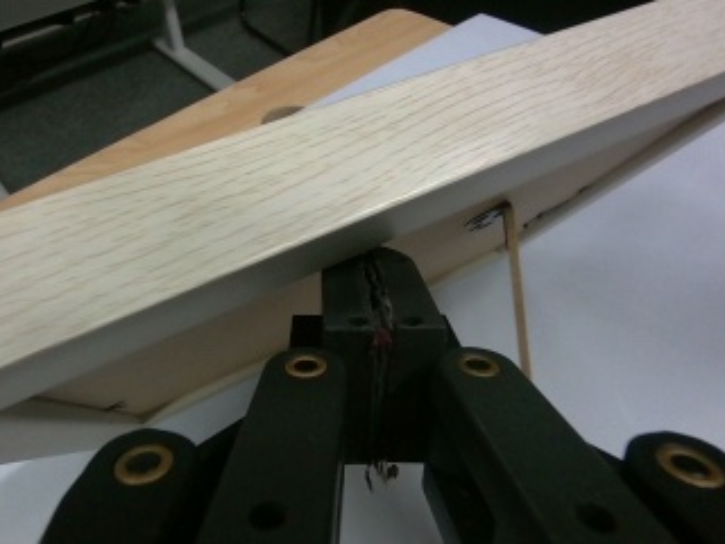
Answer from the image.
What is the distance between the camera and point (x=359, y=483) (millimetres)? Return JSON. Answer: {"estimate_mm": 220}
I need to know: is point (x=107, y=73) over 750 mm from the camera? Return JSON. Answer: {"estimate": true}
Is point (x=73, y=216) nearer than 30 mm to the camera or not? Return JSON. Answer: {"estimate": false}
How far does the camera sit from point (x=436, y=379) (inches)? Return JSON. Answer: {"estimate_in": 2.9}
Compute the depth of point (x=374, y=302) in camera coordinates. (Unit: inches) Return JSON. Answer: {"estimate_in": 3.4}
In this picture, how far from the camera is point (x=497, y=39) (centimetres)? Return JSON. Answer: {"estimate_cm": 49.4}
